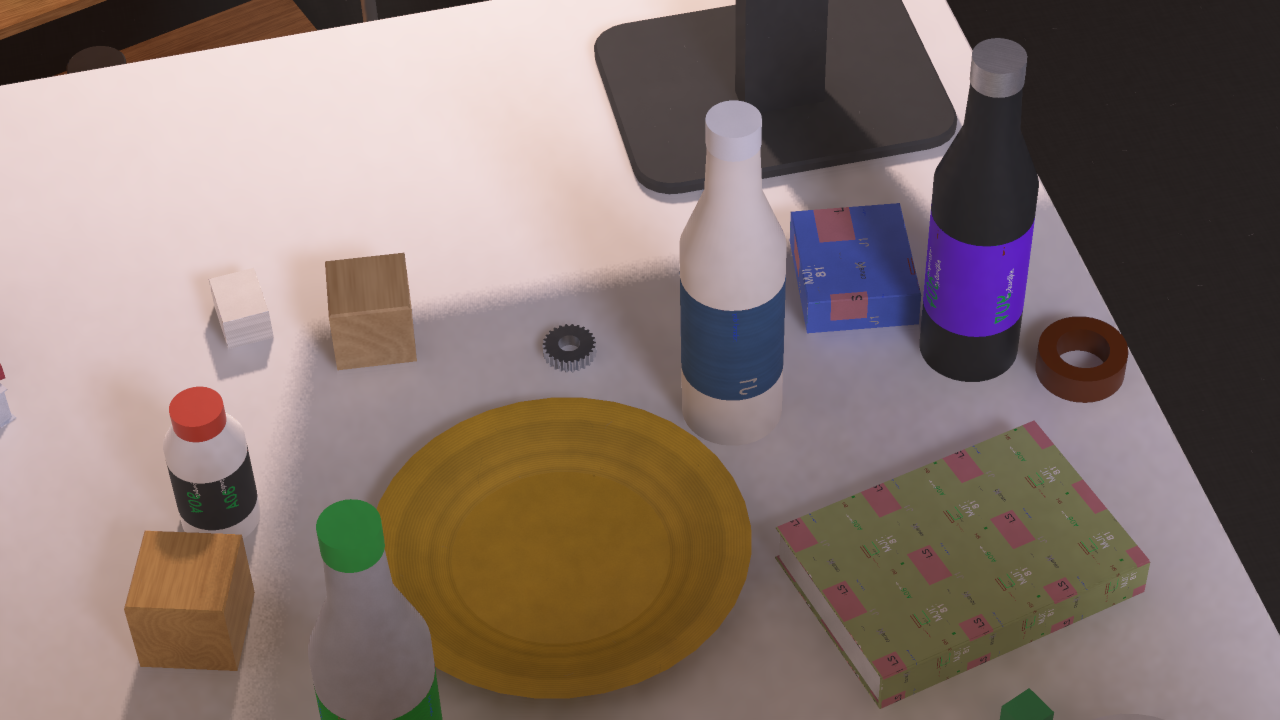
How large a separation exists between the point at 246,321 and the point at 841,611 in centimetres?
42.2

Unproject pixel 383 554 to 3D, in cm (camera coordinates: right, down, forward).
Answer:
(-11.9, 9.0, 116.1)

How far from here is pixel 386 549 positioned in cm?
141.3

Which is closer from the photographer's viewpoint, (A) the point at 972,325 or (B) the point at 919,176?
(A) the point at 972,325

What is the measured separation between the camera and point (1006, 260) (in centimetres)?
143.8

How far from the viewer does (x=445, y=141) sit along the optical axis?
1.669m

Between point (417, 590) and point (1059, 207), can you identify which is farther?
point (1059, 207)

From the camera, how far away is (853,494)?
145.3cm

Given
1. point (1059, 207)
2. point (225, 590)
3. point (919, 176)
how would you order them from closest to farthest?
point (225, 590) < point (919, 176) < point (1059, 207)

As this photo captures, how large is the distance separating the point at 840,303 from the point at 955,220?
0.126m

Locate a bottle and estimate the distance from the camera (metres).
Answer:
(210,466), 1.389 metres

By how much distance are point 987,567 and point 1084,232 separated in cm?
143.7

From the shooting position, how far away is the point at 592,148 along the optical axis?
1661 millimetres

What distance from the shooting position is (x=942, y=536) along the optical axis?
4.577ft

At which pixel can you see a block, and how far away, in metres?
(190, 600), 1.343 metres

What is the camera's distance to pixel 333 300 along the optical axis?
150.2 cm

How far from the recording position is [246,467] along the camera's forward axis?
1.413 meters

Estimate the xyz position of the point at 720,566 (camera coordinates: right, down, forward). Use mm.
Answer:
(45, 116, 1402)

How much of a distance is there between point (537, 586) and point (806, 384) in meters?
0.221
